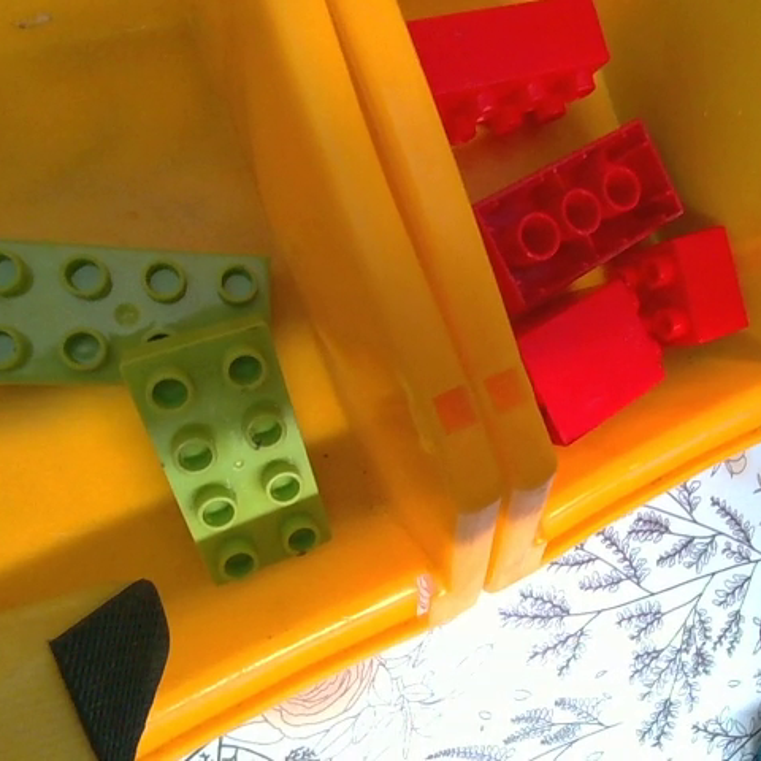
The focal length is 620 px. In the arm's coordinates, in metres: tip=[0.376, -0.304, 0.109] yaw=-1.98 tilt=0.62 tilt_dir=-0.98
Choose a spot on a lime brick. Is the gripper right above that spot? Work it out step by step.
Lime brick: pixel (53, 309)
Where the gripper would land: (369, 534)
Offset right in the picture ≈ -0.070 m
Offset up in the picture ≈ 0.055 m
Picture right, in the arm's axes = (cos(yaw), sin(yaw)) = (cos(-1.98), sin(-1.98)) = (-0.398, -0.917)
Picture up, in the arm's axes = (-sin(yaw), cos(yaw)) = (0.917, -0.398)
Move = offset right × picture right + offset up × picture up = -0.070 × (-0.398, -0.917) + 0.055 × (0.917, -0.398) = (0.078, 0.042) m
Goal = tip + move = (0.376, -0.304) + (0.078, 0.042) = (0.454, -0.262) m
Distance to move = √(0.078² + 0.042²) = 0.089 m
Lined up (within 0.02 m)? 0.089 ≥ 0.02, so no
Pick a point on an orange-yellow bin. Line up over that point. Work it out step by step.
Orange-yellow bin: pixel (753, 95)
Where the gripper would land: (369, 534)
Offset right in the picture ≈ 0.096 m
Offset up in the picture ≈ 0.113 m
Picture right, in the arm's axes = (cos(yaw), sin(yaw)) = (cos(-1.98), sin(-1.98)) = (-0.398, -0.917)
Picture up, in the arm's axes = (-sin(yaw), cos(yaw)) = (0.917, -0.398)
Move = offset right × picture right + offset up × picture up = 0.096 × (-0.398, -0.917) + 0.113 × (0.917, -0.398) = (0.065, -0.133) m
Goal = tip + move = (0.376, -0.304) + (0.065, -0.133) = (0.441, -0.437) m
Distance to move = √(0.065² + (-0.133)²) = 0.148 m
Lined up to begin with (within 0.02 m)? 0.148 ≥ 0.02, so no
